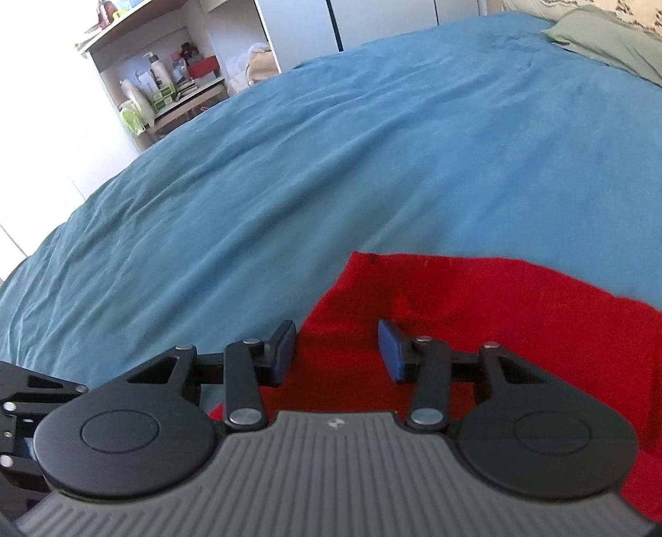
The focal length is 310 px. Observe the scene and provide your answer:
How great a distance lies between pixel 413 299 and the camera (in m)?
0.142

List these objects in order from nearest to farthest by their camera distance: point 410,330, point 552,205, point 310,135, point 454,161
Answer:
1. point 410,330
2. point 552,205
3. point 454,161
4. point 310,135

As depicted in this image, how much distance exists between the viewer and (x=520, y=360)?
78 millimetres

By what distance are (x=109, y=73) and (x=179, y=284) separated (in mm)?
999

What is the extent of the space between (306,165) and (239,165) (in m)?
0.078

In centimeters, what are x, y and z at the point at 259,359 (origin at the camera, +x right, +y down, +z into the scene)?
(-2.5, 3.1, 9.3)

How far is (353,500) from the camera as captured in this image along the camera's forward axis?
3.8 cm

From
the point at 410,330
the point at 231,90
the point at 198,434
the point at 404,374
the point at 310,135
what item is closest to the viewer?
the point at 198,434

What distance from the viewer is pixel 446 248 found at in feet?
0.559

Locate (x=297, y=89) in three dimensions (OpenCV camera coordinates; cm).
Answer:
(-5.8, -25.6, 39.8)

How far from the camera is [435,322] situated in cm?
13.2

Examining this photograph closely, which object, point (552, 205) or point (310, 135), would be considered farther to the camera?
point (310, 135)

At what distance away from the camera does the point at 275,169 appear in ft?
0.886

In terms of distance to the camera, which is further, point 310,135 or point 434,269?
point 310,135

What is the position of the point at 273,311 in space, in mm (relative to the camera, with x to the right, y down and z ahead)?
(-35, 27, 168)

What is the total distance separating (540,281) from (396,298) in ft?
0.248

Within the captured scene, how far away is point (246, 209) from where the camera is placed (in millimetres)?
237

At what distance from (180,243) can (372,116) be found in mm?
235

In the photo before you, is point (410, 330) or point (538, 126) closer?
point (410, 330)

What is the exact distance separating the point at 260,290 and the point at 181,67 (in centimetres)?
100.9

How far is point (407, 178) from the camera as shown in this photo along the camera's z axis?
0.731 feet

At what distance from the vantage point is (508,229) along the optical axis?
169 mm

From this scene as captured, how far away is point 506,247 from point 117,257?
12.47 inches
